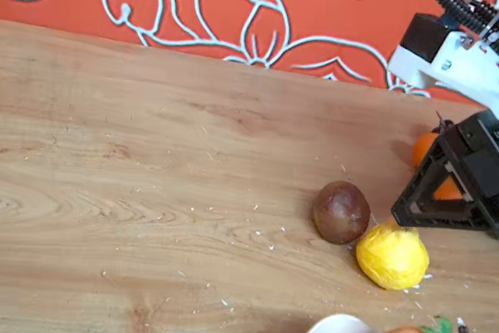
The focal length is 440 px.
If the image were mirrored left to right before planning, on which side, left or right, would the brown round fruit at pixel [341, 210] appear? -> Left
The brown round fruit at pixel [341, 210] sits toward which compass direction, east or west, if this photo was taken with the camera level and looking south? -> West
